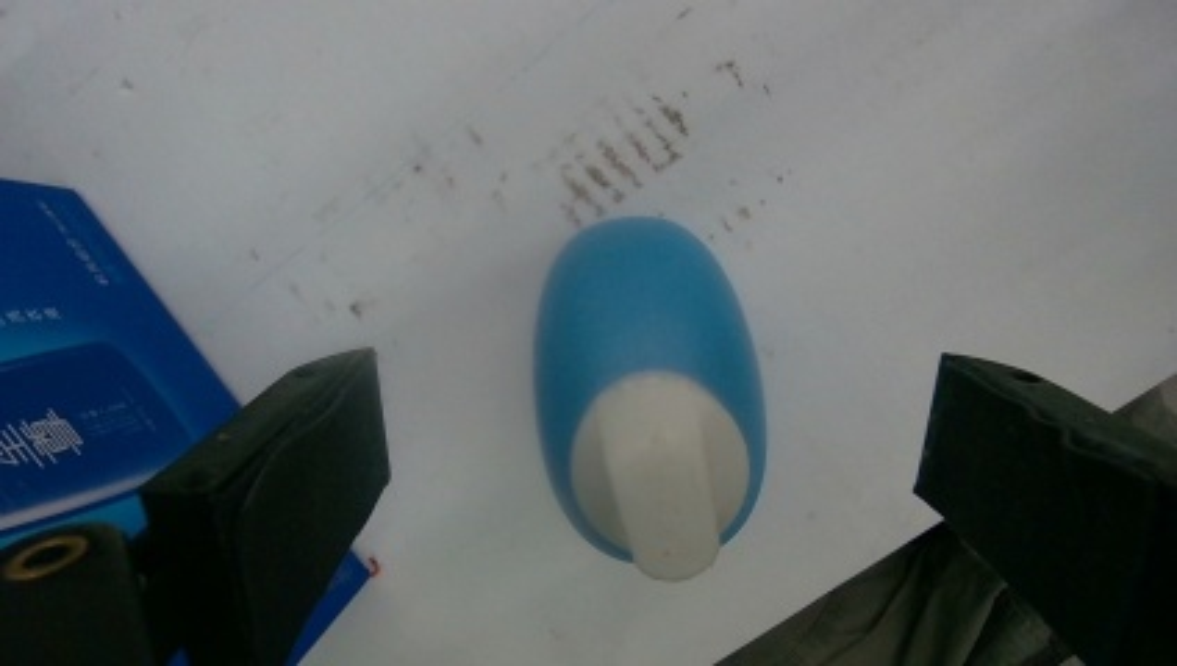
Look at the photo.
Operator: What's the minimum gripper opening that fits around the white cap, in mm? Roughly is fine. Digits only.
Robot: 33
Operator: Do you think the white cap or the blue box is closer to the camera?
Robot: white cap
Operator: Estimate the distance that separates the blue box at [115, 395] and the blue bottle at [648, 376]. Answer in mm. Roughly is fine. Digits only.
Robot: 241
Operator: distance camera the blue bottle at [648, 376]
Answer in mm. Roughly is fine. Digits only.
Robot: 117
